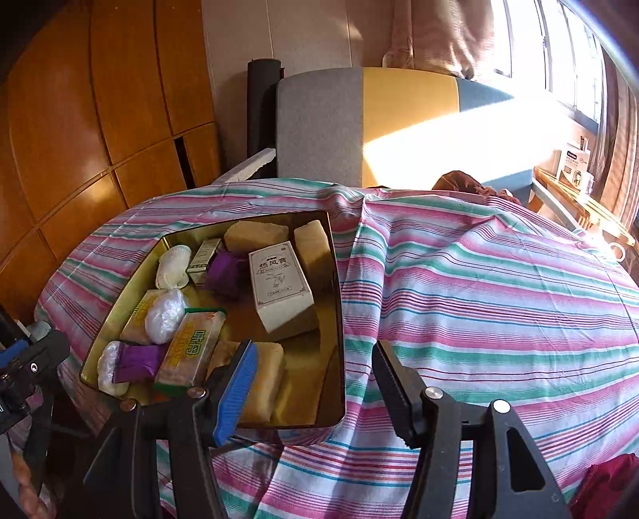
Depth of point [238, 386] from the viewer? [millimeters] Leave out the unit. 87
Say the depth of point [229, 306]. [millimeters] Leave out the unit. 292
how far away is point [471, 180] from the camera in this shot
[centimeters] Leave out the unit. 56.9
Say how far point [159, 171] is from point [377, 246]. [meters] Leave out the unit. 1.084
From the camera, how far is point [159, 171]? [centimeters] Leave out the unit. 89.4
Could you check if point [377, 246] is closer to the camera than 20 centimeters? No
